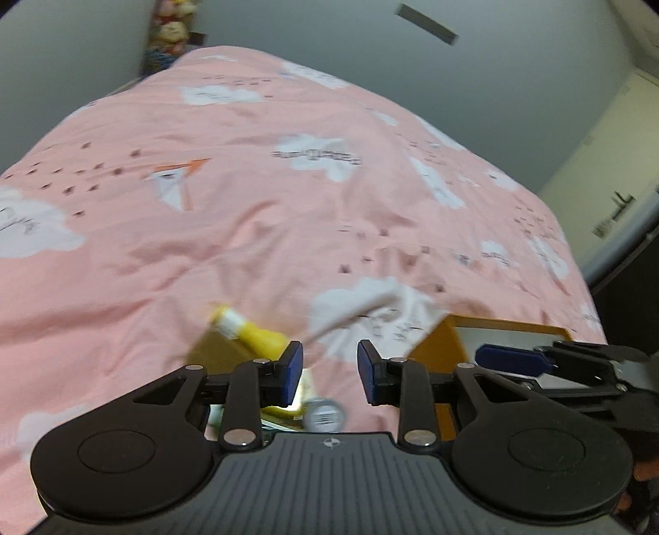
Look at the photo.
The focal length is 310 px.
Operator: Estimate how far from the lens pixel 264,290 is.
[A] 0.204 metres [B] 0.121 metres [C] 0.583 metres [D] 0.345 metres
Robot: D
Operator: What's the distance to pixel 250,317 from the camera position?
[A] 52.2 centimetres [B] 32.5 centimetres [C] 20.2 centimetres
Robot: B
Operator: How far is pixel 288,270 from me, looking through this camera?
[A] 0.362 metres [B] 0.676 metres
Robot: A
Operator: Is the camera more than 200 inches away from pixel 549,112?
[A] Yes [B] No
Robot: B
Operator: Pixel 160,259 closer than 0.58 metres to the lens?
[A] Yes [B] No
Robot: A
